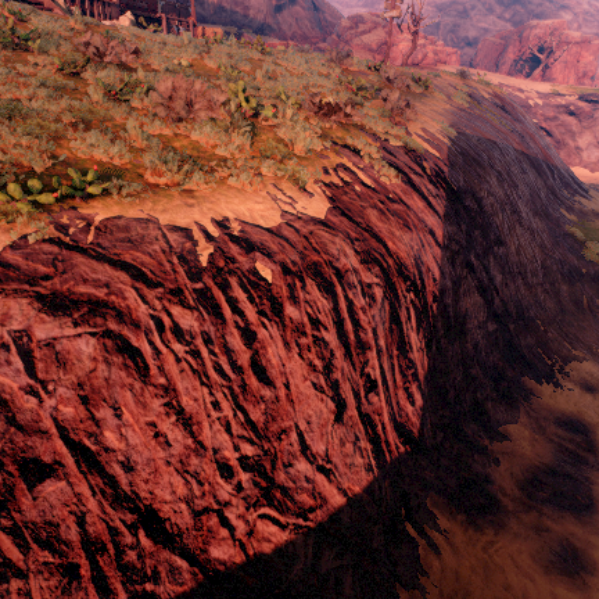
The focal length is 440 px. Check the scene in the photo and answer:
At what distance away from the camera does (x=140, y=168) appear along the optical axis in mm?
6780

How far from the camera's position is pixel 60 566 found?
429cm

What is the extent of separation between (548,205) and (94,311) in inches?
647

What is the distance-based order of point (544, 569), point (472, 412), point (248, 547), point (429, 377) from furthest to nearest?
point (472, 412)
point (429, 377)
point (544, 569)
point (248, 547)

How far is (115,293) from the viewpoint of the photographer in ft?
16.3

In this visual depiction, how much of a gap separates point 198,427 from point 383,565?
10.8ft

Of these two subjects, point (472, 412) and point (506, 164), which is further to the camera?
point (506, 164)

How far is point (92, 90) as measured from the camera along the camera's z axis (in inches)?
318

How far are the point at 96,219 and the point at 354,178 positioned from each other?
4.64 m

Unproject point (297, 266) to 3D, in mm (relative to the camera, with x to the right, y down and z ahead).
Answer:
(-8, -439, 6103)

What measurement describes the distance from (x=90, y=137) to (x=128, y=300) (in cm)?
329

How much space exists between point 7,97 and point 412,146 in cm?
793

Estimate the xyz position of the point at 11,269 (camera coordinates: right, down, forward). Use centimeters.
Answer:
(-293, -30, 481)

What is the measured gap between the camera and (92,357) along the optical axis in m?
4.70

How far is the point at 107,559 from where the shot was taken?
4494mm

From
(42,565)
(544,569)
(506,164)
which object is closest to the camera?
(42,565)

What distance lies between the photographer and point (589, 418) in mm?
9569

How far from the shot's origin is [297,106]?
32.6ft

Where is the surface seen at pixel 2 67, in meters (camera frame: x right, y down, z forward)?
(-5.40, -4.24, 8.69)

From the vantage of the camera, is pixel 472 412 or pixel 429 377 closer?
pixel 429 377

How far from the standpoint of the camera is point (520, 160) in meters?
15.9

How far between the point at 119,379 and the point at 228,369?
1180 millimetres

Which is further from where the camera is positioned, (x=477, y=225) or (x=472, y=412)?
(x=477, y=225)
